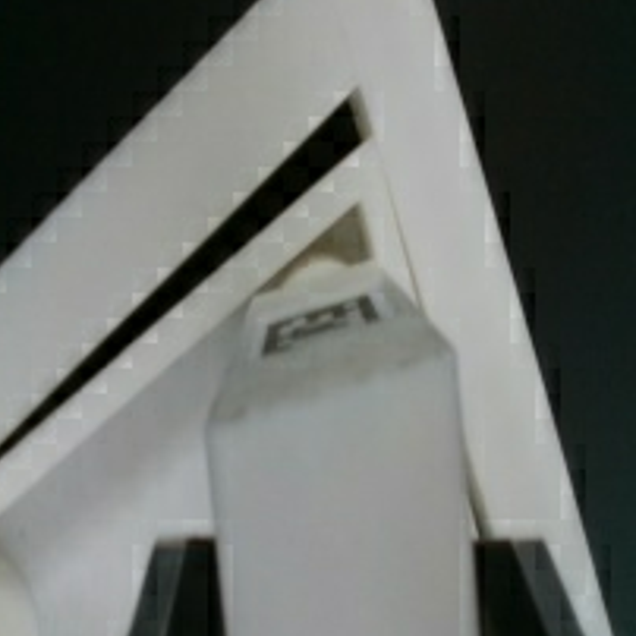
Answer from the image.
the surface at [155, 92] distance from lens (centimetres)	14.2
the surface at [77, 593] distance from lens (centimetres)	15.5
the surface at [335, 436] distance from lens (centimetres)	7.1
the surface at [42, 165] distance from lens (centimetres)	14.2
